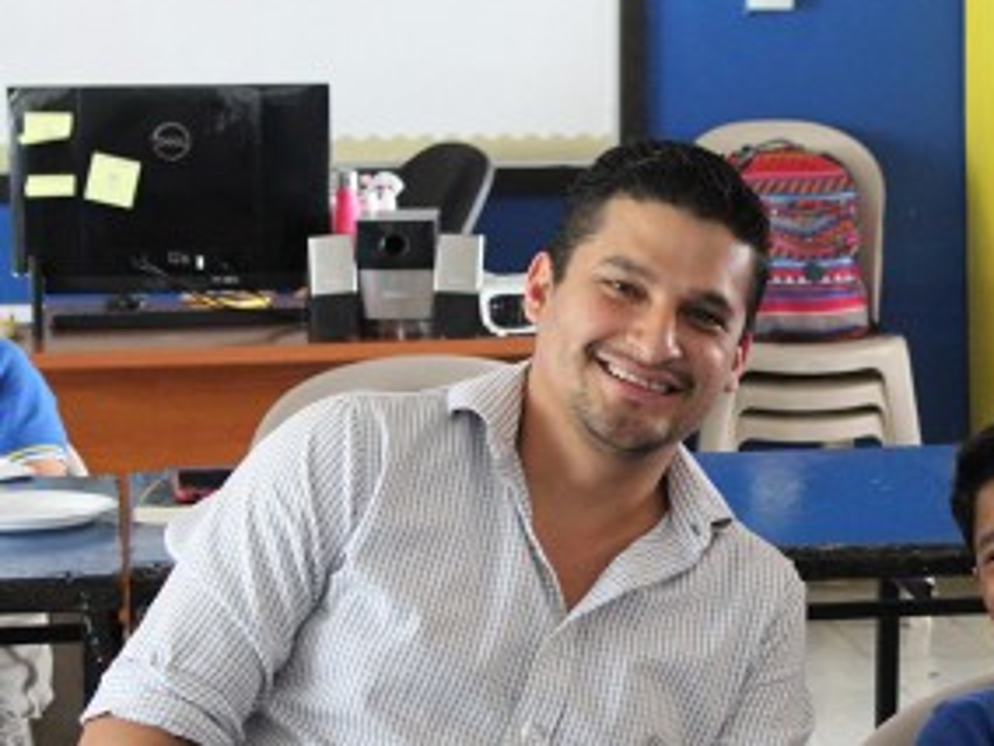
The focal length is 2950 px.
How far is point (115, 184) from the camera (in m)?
5.012
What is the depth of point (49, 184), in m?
5.000
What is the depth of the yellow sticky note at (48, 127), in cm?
496.9
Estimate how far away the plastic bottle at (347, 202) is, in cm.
535.9
